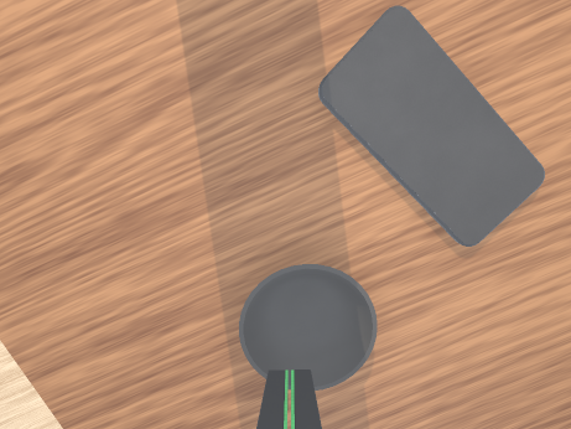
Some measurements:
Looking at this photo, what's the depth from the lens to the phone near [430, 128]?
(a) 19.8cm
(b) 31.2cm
a
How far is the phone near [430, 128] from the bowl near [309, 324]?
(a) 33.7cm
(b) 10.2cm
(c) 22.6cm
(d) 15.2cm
d
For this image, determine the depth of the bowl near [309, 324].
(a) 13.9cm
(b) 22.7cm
b
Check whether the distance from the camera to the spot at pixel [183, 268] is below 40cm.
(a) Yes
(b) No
a
